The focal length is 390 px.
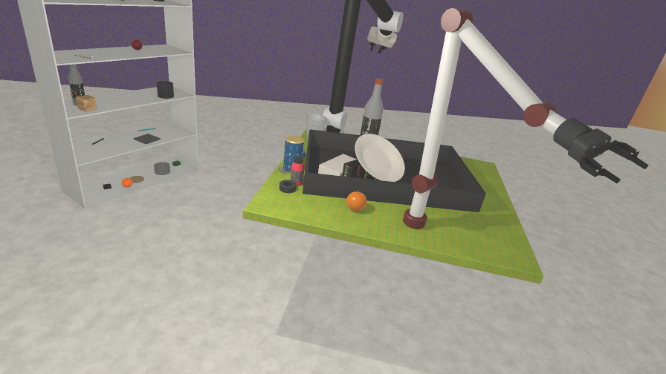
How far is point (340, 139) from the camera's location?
1608 mm

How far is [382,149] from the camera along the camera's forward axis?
1417 mm

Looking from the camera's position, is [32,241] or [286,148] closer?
[286,148]

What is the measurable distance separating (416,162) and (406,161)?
0.042 m

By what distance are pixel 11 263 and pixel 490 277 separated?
2289 millimetres

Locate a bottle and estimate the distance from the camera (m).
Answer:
[297,171], 1.295 m

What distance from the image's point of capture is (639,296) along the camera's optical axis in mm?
2105

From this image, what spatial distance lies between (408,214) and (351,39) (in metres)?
0.762

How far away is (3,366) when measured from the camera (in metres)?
1.326

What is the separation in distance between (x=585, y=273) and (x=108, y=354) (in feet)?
7.830

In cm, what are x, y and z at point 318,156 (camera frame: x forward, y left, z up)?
(155.1, 5.7, 12.2)

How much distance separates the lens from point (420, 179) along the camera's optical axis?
1117 millimetres

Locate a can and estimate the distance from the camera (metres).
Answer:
(292, 151), 1.353 metres

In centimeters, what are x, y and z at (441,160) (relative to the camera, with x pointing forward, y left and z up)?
(166.1, -45.9, 11.2)

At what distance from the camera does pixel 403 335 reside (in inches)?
65.44

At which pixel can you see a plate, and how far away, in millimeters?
(379, 157), 1388 millimeters

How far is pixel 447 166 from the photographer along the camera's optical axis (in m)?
1.627

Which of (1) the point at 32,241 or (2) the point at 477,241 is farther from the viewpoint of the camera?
(1) the point at 32,241

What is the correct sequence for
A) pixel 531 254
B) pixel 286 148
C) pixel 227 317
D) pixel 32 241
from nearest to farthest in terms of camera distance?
1. pixel 531 254
2. pixel 286 148
3. pixel 227 317
4. pixel 32 241

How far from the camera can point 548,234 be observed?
8.374 ft
